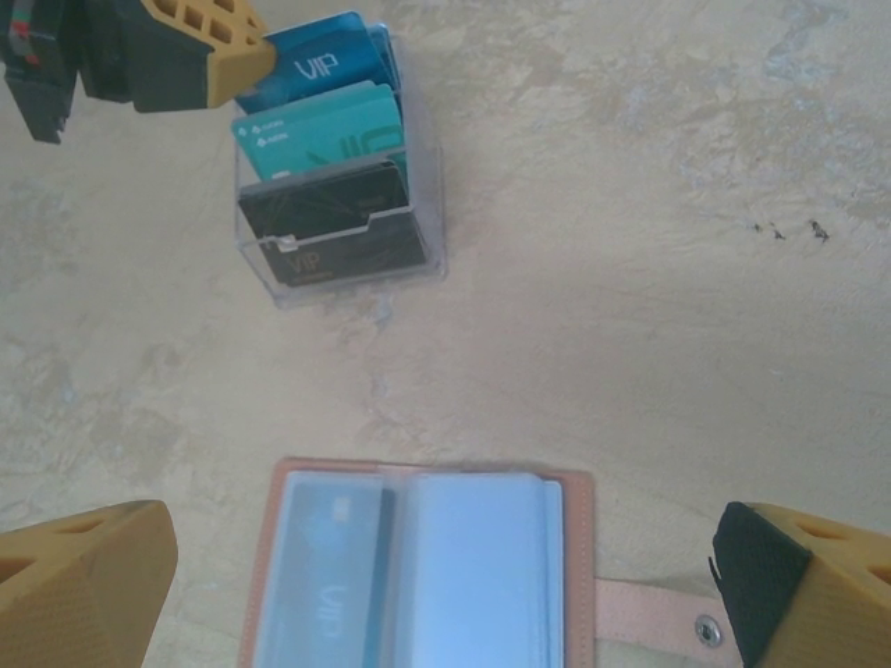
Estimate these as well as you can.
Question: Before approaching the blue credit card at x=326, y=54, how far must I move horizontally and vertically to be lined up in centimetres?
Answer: 6.2 cm to the left, 7.3 cm up.

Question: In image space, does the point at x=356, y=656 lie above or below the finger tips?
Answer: Below.

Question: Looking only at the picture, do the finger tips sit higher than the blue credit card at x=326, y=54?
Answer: No.

